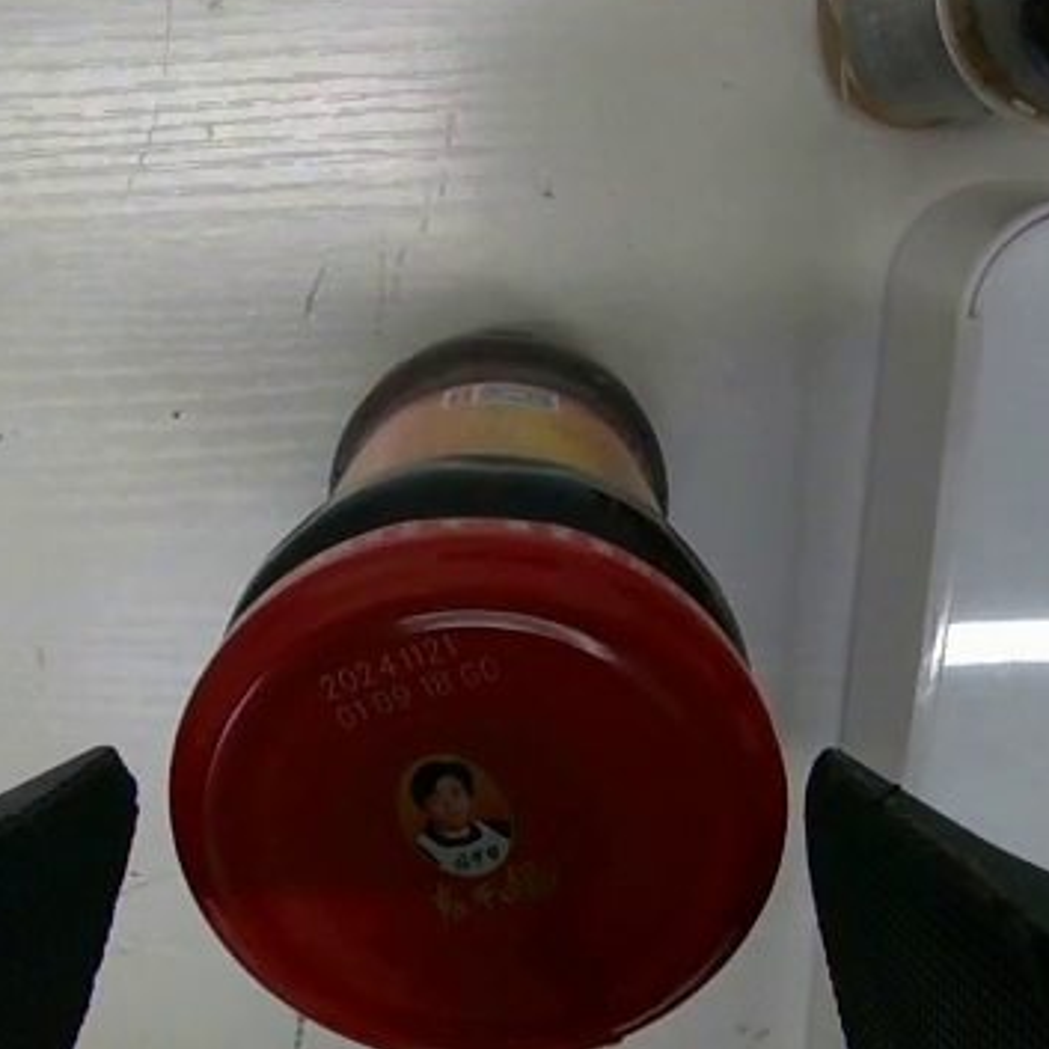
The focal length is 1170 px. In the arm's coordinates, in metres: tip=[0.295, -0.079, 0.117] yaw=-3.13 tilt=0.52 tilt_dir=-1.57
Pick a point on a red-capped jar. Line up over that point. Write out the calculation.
Red-capped jar: at (479, 774)
Spot straight below the gripper: (460, 765)
Offset right in the picture ≈ 0.003 m
Offset up in the picture ≈ 0.013 m
Picture right, in the arm's axes = (cos(yaw), sin(yaw)) = (cos(-3.13), sin(-3.13)) = (-1.000, -0.012)
Picture up, in the arm's axes = (-sin(yaw), cos(yaw)) = (0.012, -1.000)
Move = offset right · picture right + offset up · picture up = 0.003 · (-1.000, -0.012) + 0.013 · (0.012, -1.000) = (-0.003, -0.013) m
Target = tip + move = (0.295, -0.079) + (-0.003, -0.013) = (0.292, -0.092) m
Length of the move = √((-0.003)² + (-0.013)²) = 0.013 m
Lined up already (within 0.02 m)? 0.013 < 0.02, so yes
